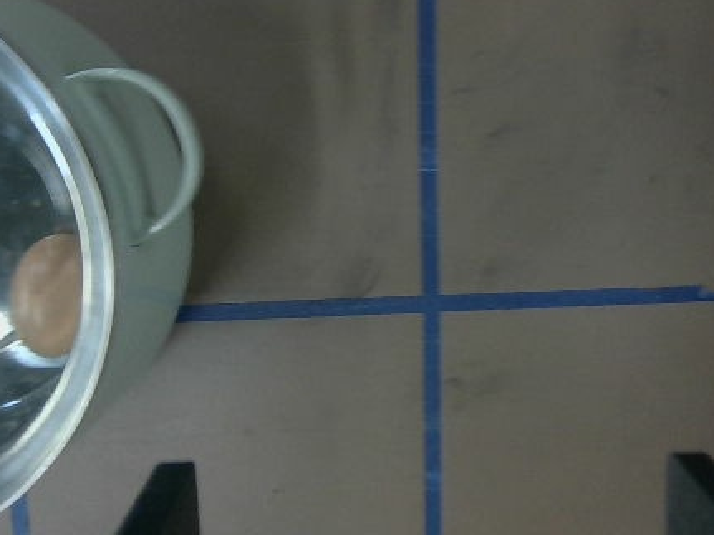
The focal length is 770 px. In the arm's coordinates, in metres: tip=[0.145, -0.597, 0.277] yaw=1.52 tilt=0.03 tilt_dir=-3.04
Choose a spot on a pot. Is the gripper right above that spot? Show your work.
Pot: at (17, 173)
Where the gripper would land: (394, 264)
Gap right in the image ≈ -0.190 m
Gap up in the image ≈ 0.057 m
Image right, in the arm's axes = (cos(yaw), sin(yaw)) = (cos(1.52), sin(1.52)) = (0.051, 0.999)
Image up, in the arm's axes = (-sin(yaw), cos(yaw)) = (-0.999, 0.051)
Move = gap right · image right + gap up · image up = -0.190 · (0.051, 0.999) + 0.057 · (-0.999, 0.051) = (-0.067, -0.187) m
New position = tip + move = (0.145, -0.597) + (-0.067, -0.187) = (0.078, -0.784) m
Length of the move = √((-0.067)² + (-0.187)²) = 0.199 m
Lined up (within 0.02 m)? 0.199 ≥ 0.02, so no
